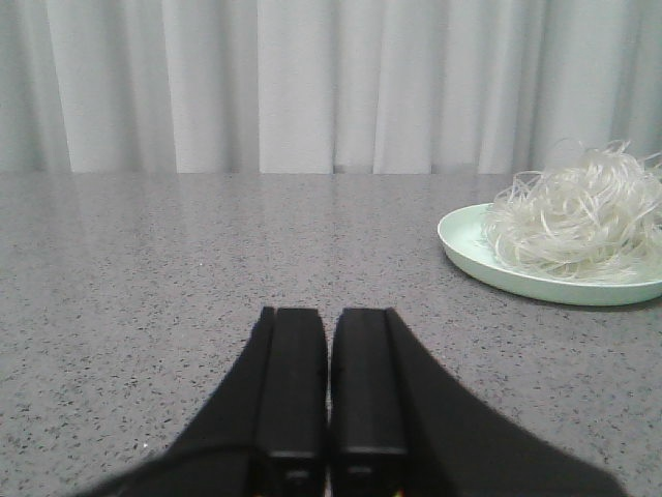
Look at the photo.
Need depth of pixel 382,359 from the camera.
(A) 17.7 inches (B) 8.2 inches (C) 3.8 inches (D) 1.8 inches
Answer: (C)
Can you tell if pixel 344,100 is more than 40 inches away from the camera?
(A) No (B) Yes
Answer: (A)
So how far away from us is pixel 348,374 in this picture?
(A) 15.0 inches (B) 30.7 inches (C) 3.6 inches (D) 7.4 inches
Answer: (C)
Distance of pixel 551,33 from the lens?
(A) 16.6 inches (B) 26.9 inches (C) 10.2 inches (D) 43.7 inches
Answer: (B)
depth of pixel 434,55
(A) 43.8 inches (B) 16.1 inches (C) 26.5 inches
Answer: (C)
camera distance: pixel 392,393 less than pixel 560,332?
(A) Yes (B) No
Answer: (A)
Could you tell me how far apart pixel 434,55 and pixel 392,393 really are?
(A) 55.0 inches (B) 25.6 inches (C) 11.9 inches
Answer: (B)
